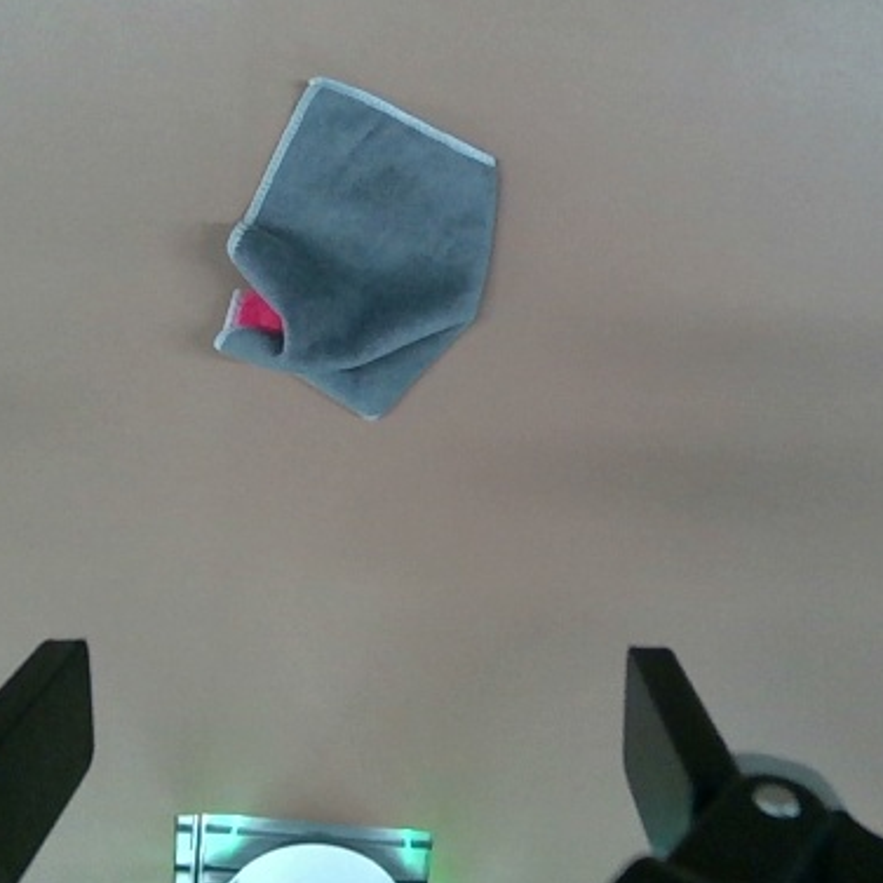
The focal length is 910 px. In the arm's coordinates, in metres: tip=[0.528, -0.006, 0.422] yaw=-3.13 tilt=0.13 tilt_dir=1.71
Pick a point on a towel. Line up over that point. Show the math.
Towel: pixel (360, 247)
Where the gripper would land: (390, 266)
Error right in the picture ≈ -0.018 m
Error up in the picture ≈ 0.011 m
Picture right, in the arm's axes = (cos(yaw), sin(yaw)) = (cos(-3.13), sin(-3.13)) = (-1.000, -0.012)
Picture up, in the arm's axes = (-sin(yaw), cos(yaw)) = (0.012, -1.000)
Move = error right · picture right + error up · picture up = -0.018 · (-1.000, -0.012) + 0.011 · (0.012, -1.000) = (0.018, -0.011) m
Goal = tip + move = (0.528, -0.006) + (0.018, -0.011) = (0.546, -0.017) m
Distance to move = √(0.018² + (-0.011)²) = 0.021 m
Lined up to begin with (within 0.02 m)? 0.021 ≥ 0.02, so no
